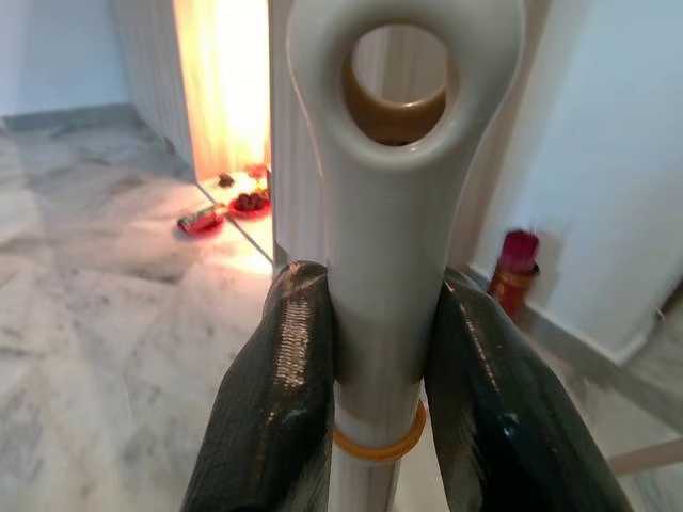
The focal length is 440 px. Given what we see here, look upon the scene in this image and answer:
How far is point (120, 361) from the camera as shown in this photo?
1015 mm

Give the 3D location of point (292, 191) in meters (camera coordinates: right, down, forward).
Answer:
(-0.139, -0.163, 1.118)

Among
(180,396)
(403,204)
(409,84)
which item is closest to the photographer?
(403,204)

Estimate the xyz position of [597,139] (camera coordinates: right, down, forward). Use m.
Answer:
(0.521, -0.243, 0.911)

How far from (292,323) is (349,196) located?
22mm

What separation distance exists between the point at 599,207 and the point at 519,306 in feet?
0.974

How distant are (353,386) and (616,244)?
1035 mm

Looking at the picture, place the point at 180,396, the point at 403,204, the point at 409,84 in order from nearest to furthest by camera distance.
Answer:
1. the point at 403,204
2. the point at 409,84
3. the point at 180,396

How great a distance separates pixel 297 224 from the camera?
45.65 inches

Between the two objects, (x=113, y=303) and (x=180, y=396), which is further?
(x=113, y=303)

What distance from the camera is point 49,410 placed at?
0.908 m

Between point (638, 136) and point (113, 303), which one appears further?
point (113, 303)

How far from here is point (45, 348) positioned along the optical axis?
1028 millimetres

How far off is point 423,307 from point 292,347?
0.026 m

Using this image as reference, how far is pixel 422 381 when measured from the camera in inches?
3.68

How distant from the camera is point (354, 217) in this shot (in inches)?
2.64

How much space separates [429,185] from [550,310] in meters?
1.194

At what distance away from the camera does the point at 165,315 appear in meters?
1.146

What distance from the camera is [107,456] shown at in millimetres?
849

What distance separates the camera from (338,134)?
6.1 centimetres

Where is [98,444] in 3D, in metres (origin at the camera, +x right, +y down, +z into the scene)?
(-0.495, 0.376, 0.863)

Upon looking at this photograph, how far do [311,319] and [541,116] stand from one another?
1074 mm

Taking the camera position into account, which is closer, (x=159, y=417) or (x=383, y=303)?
(x=383, y=303)
